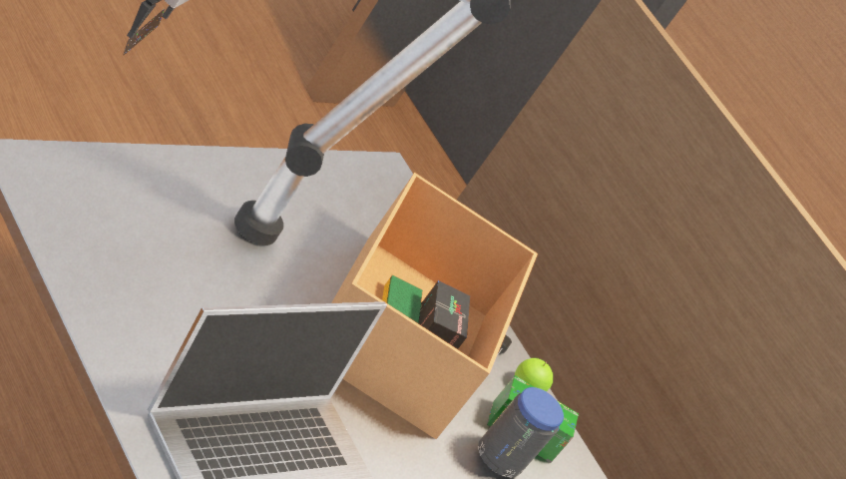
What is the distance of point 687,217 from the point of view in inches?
125.81

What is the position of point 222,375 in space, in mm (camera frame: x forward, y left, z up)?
(2567, 295, -201)

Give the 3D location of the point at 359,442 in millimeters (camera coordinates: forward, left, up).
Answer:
(2742, 100, -320)

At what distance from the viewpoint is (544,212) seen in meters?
3.465

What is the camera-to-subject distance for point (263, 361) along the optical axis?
8.515ft

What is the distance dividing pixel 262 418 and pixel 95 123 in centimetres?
157.8

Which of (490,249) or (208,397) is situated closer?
(208,397)

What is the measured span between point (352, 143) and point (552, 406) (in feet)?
5.987

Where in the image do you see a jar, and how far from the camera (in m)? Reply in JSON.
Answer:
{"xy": [521, 432], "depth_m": 2.799}

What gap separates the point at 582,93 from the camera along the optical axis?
11.113 ft

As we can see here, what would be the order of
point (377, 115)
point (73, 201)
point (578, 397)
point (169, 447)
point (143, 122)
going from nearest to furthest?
point (169, 447) → point (73, 201) → point (578, 397) → point (143, 122) → point (377, 115)

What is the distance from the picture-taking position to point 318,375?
2698mm

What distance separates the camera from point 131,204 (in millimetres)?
2868

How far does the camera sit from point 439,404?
2.805m

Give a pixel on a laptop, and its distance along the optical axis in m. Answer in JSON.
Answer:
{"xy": [262, 393], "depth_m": 2.654}

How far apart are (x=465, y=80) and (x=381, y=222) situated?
166.7 cm

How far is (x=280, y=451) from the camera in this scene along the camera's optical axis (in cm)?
261.9

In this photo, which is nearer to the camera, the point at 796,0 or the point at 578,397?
the point at 578,397

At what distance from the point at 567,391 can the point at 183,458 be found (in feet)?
3.648
